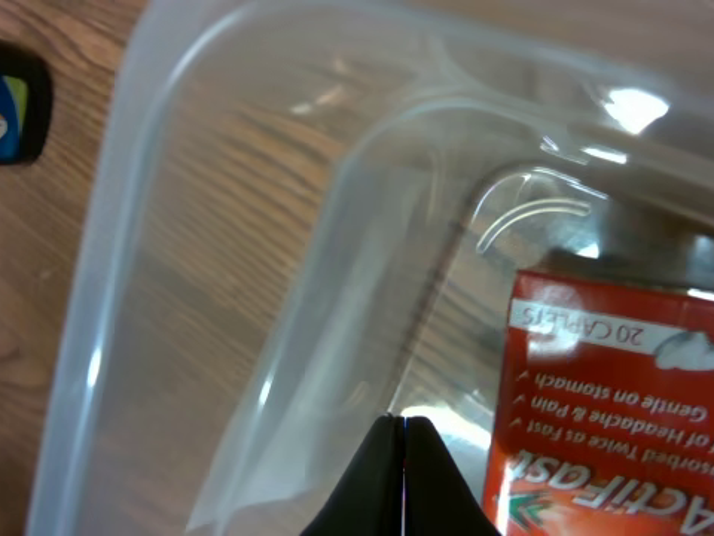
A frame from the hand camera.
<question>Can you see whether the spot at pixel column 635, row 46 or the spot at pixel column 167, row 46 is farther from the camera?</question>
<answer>the spot at pixel column 167, row 46</answer>
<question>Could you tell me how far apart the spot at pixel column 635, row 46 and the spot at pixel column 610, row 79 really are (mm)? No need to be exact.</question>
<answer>9 millimetres</answer>
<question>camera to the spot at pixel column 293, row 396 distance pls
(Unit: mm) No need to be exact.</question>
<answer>175 millimetres</answer>
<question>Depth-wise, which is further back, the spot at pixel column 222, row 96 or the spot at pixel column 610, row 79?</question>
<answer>the spot at pixel column 222, row 96</answer>
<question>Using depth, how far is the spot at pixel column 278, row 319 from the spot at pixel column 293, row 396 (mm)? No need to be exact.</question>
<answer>28 millimetres</answer>
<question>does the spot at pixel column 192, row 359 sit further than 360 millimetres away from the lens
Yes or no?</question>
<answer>no</answer>
